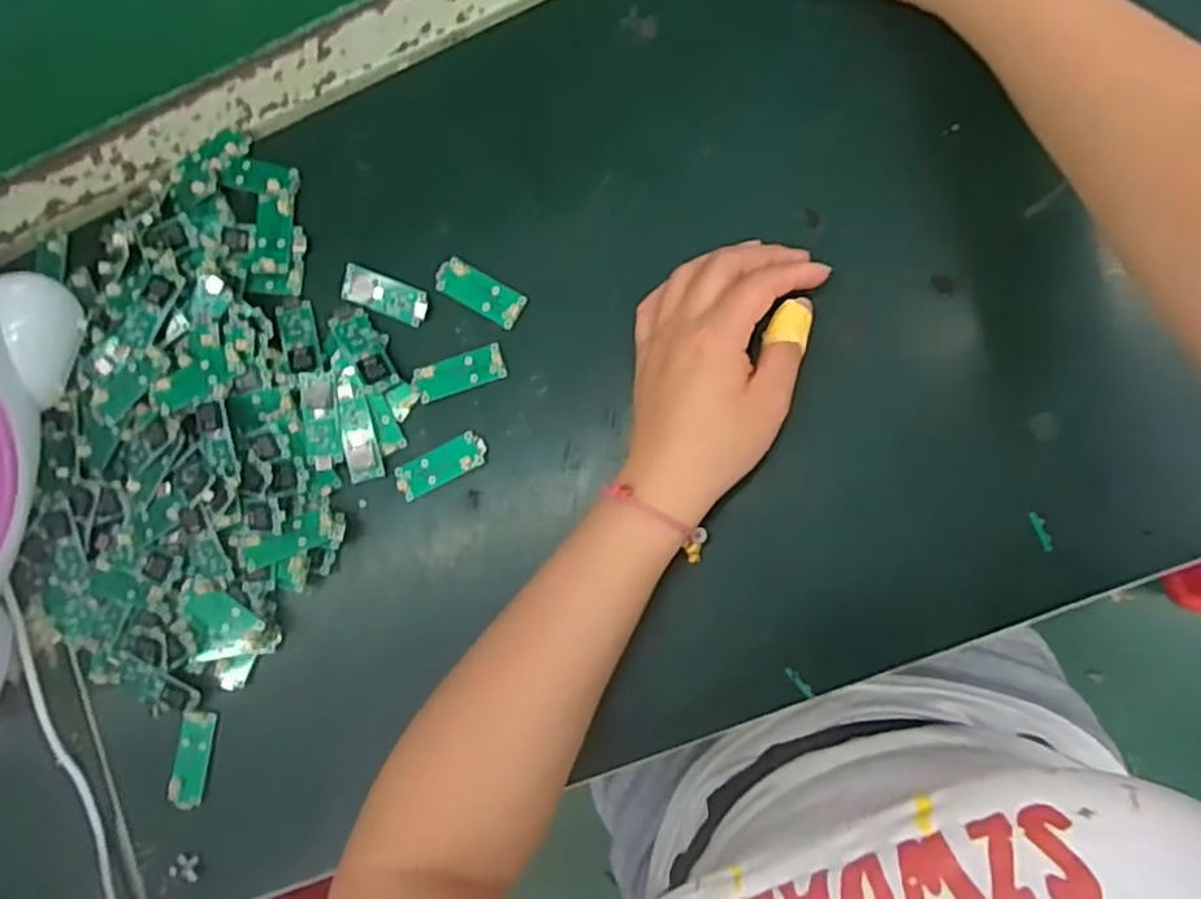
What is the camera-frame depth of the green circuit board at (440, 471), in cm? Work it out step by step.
Edge pixels: (396, 488), (485, 443)
Real size across the view ≈ 5.4 cm
Size in pixels = √((485 − 396)² + (488 − 443)²) = 100 px
Focal length ≈ 750 px
Distance = focal length × real size ÷ size in pixels = 750 × 5.4 ÷ 100 = 40.5 cm
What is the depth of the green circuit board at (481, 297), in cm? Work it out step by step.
Edge pixels: (438, 269), (520, 315)
Real size across the view ≈ 5.1 cm
Size in pixels = √((520 − 438)² + (315 − 269)²) = 94 px
Distance = focal length × real size ÷ size in pixels = 750 × 5.1 ÷ 94 = 40.7 cm
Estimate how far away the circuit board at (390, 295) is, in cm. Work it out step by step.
Edge pixels: (343, 279), (427, 312)
Real size across the view ≈ 5.0 cm
Size in pixels = √((427 − 343)² + (312 − 279)²) = 90 px
Distance = focal length × real size ÷ size in pixels = 750 × 5.0 ÷ 90 = 41.7 cm
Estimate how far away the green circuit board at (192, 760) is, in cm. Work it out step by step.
Edge pixels: (202, 711), (182, 810)
Real size across the view ≈ 5.6 cm
Size in pixels = √((202 − 182)² + (810 − 711)²) = 101 px
Distance = focal length × real size ÷ size in pixels = 750 × 5.6 ÷ 101 = 41.6 cm
